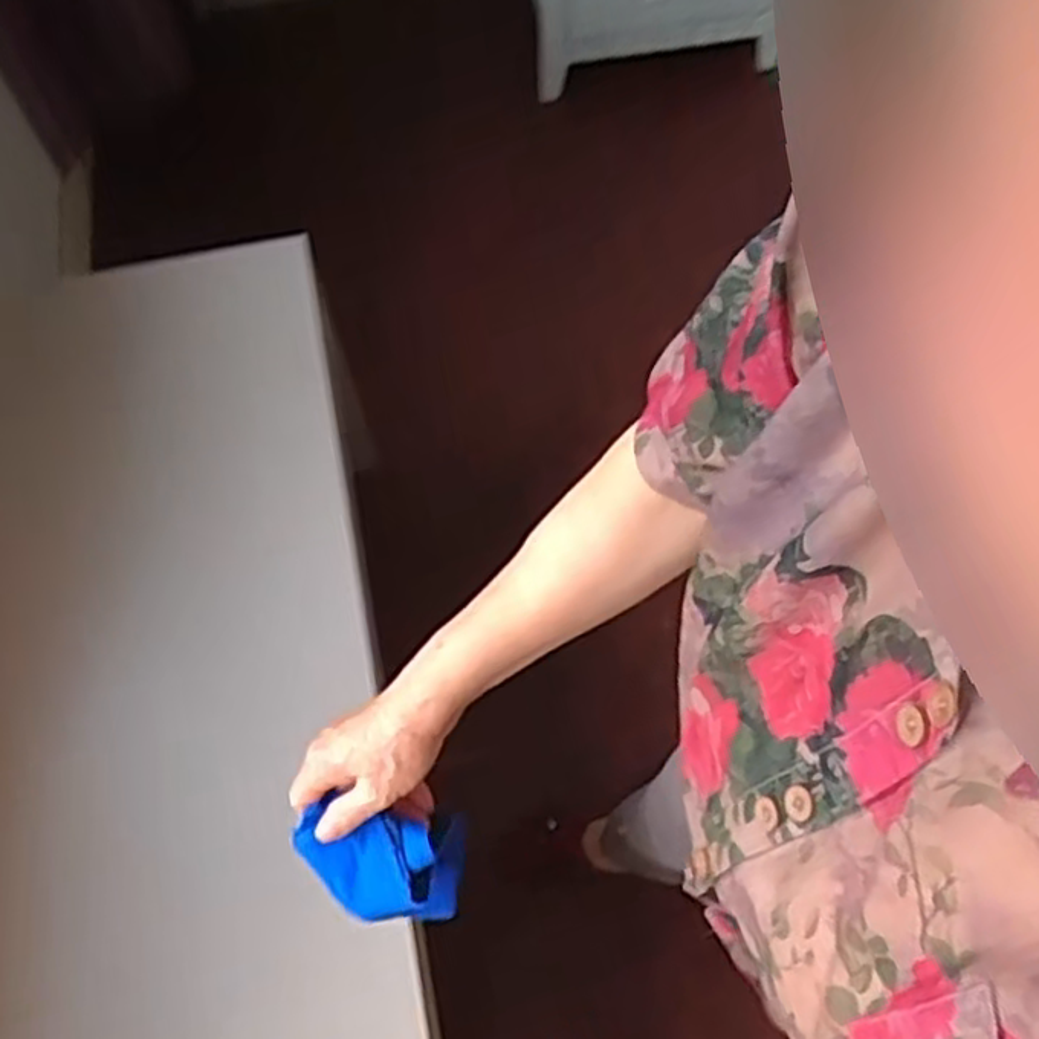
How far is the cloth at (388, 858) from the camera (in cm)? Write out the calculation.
Edge pixels: (292, 846), (464, 846)
Actual span ~ 11.2 cm
Apparent span = 464 - 292 = 172 px
Focal length ~ 980 px
Depth = focal length * actual span / apparent span = 980 * 11.2 / 172 = 63.8 cm
